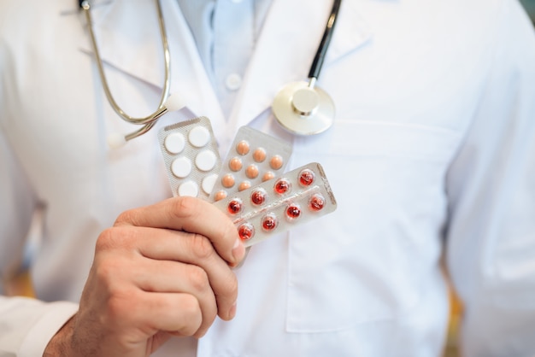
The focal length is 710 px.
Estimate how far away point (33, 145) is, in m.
0.568
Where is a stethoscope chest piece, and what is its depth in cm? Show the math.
Location: (303, 108)
Endpoints: (273, 100), (332, 118)
Size in the image = √((332 − 273)² + (118 − 100)²) = 62 px
True size ≈ 4.6 cm
Distance from the camera = focal length × true size / size in the image = 710 × 4.6 / 62 = 52.7 cm
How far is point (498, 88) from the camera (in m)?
0.594
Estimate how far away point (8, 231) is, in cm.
63.8
